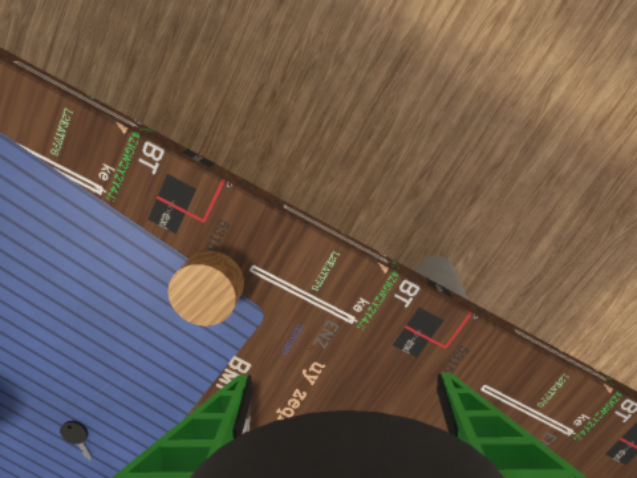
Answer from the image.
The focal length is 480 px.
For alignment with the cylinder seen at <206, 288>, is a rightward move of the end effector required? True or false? false
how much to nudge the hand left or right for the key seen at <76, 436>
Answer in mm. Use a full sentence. To be in line with the key seen at <76, 436>, the fingertips should slide 253 millimeters left.
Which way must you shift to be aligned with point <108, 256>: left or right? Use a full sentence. In this image, point <108, 256> sits on the gripper's left.
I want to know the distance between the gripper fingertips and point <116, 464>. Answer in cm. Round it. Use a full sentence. From the end effector fingertips to point <116, 464> it is 41 centimeters.
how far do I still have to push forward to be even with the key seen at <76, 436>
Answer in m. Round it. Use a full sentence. Measured along the approach axis, the fingertips are short of the key seen at <76, 436> by 0.21 meters.
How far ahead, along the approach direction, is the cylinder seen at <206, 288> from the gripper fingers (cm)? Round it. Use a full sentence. The along-axis distance from the fingertips to the cylinder seen at <206, 288> works out to 19 centimeters.
